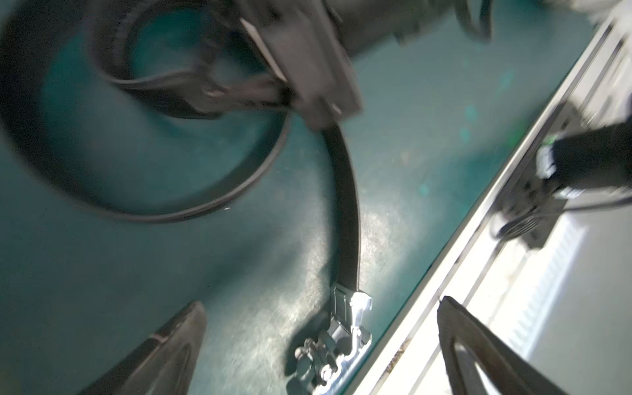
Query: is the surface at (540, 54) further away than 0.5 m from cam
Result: No
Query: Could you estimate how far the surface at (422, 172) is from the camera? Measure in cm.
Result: About 22.4 cm
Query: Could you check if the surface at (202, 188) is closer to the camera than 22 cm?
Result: Yes
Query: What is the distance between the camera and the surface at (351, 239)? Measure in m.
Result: About 0.186 m
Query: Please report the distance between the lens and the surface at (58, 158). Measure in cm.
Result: About 15.3 cm
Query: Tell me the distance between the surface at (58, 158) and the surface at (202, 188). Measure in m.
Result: About 0.095 m
